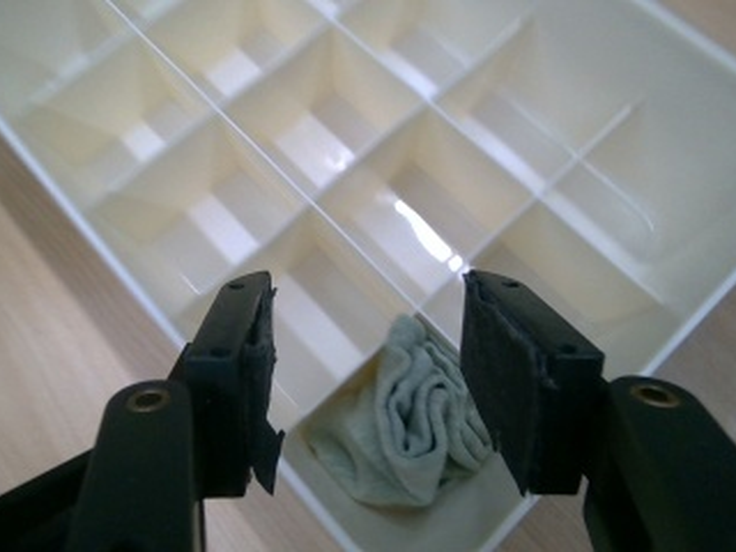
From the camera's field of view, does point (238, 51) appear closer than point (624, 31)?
No

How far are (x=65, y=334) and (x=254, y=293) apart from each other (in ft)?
0.585

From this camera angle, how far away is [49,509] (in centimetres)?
5.9

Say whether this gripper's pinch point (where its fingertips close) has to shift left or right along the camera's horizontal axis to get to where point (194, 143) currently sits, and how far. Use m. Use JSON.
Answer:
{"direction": "left", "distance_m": 0.071}

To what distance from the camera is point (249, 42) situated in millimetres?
263

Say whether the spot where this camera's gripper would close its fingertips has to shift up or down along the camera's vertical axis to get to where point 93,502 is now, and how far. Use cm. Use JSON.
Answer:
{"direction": "down", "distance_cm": 1.7}

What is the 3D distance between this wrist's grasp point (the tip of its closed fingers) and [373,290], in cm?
10.5

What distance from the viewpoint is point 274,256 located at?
0.675 feet

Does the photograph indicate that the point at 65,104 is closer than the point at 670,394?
No

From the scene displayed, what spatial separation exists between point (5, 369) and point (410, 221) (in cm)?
19.9

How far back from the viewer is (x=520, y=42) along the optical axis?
9.14 inches

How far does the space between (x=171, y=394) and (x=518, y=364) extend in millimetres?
50

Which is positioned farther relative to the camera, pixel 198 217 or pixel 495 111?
pixel 495 111

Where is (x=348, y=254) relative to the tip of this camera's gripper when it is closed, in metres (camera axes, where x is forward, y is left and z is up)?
(0.094, 0.008, 0.015)

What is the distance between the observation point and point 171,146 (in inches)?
7.63

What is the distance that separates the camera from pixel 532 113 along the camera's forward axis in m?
0.255

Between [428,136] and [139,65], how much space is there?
0.136 meters

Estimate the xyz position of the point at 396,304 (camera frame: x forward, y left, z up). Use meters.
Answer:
(0.209, -0.011, -0.012)

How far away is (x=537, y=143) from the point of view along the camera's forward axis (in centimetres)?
25.1

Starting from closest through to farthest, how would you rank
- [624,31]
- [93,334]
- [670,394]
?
[670,394], [624,31], [93,334]

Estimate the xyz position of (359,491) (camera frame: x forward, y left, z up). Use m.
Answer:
(0.193, 0.003, -0.083)

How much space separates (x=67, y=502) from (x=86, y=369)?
18.1 cm

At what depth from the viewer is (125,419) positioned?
62 mm

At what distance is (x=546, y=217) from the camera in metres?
0.201

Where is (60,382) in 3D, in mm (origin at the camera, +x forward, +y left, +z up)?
(214, 139, -49)

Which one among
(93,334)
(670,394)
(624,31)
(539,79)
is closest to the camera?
(670,394)

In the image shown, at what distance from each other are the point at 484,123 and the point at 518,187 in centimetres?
6.6
